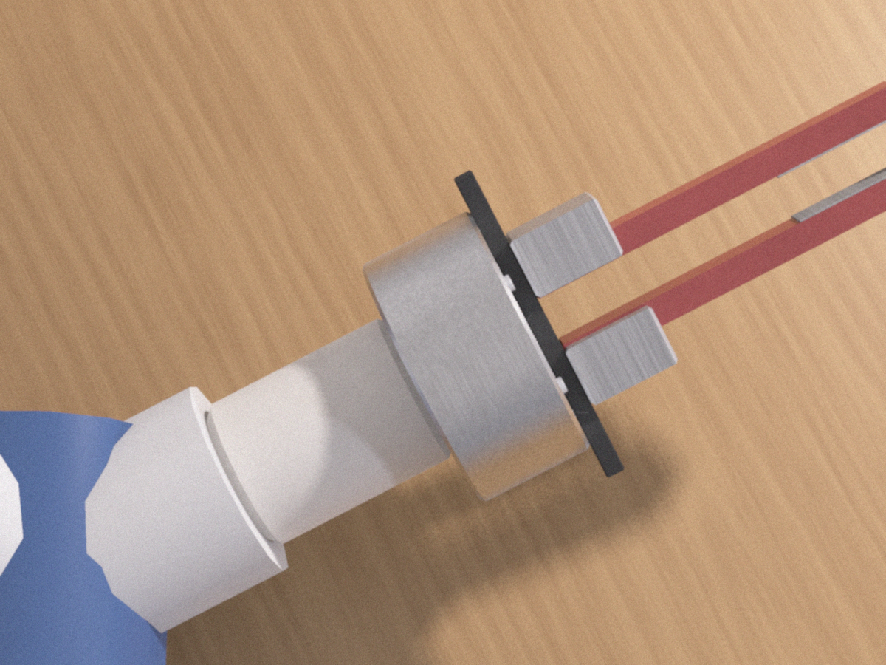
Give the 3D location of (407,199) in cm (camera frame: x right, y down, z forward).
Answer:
(-1.2, -4.6, 82.2)

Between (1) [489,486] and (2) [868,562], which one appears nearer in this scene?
(1) [489,486]

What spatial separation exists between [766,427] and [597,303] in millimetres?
71

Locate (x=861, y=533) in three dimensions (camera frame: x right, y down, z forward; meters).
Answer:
(0.138, 0.066, 0.790)

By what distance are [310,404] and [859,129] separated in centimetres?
18.0

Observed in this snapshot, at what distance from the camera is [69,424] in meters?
0.695

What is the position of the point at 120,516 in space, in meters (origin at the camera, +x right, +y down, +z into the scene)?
(-0.093, 0.053, 0.689)

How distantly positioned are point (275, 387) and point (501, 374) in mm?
72

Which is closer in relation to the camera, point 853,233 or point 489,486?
point 489,486

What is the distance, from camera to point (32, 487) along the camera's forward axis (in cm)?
68.7

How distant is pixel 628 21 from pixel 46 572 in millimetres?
297

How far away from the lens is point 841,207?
70.5cm

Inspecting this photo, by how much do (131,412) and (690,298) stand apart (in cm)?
20.5

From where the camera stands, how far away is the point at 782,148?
2.303 feet

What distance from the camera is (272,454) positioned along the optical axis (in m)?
0.694

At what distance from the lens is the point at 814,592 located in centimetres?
78.4

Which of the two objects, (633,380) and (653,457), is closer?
(633,380)

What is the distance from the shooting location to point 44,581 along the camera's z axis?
2.233 feet

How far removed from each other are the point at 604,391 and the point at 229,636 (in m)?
0.163

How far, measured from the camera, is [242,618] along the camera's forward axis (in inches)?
30.85

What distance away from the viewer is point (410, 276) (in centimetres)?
68.8
